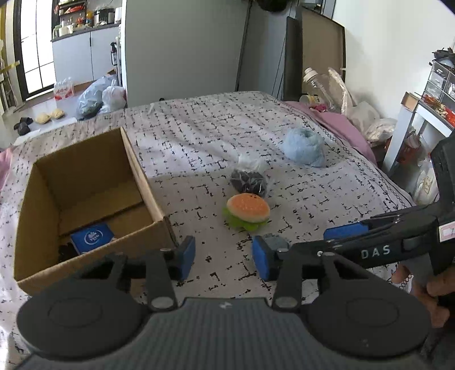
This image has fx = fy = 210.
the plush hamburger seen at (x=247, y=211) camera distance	11.0 inches
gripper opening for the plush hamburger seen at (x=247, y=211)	2.3 inches
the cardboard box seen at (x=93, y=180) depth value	11.6 inches
